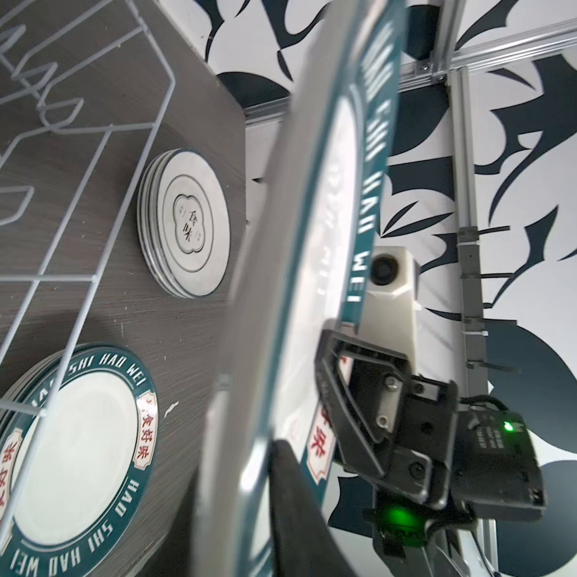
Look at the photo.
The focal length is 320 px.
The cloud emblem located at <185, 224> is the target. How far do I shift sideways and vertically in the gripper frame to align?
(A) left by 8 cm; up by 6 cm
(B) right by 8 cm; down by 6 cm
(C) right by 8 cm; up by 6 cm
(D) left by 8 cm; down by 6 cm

D

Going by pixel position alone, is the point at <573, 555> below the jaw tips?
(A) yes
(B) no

A

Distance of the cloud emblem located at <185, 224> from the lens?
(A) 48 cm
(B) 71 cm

A

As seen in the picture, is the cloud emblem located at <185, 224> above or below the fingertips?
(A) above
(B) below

A

